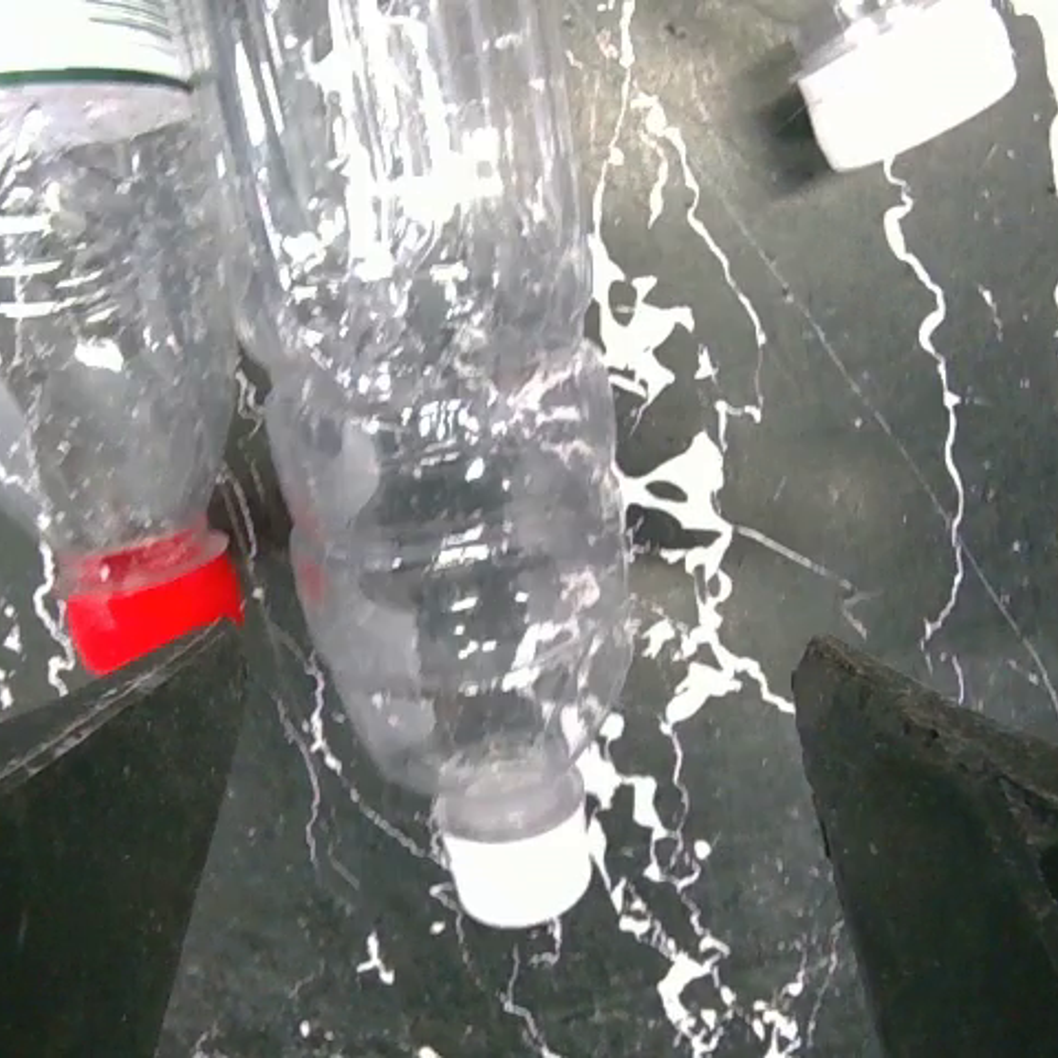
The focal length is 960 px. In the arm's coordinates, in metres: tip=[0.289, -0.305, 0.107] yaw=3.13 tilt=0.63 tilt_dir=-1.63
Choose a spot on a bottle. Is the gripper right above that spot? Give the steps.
Bottle: pixel (16, 197)
Going straight down, the gripper lands at: (512, 609)
Offset right in the image ≈ -0.077 m
Offset up in the image ≈ 0.070 m
Image right, in the arm's axes = (cos(yaw), sin(yaw)) = (cos(3.13), sin(3.13)) = (-1.000, 0.012)
Image up, in the arm's axes = (-sin(yaw), cos(yaw)) = (-0.012, -1.000)
Move = offset right × image right + offset up × image up = -0.077 × (-1.000, 0.012) + 0.070 × (-0.012, -1.000) = (0.076, -0.071) m
Goal = tip + move = (0.289, -0.305) + (0.076, -0.071) = (0.365, -0.376) m
Length of the move = √(0.076² + (-0.071)²) = 0.104 m
Lined up (within 0.02 m)? 0.104 ≥ 0.02, so no
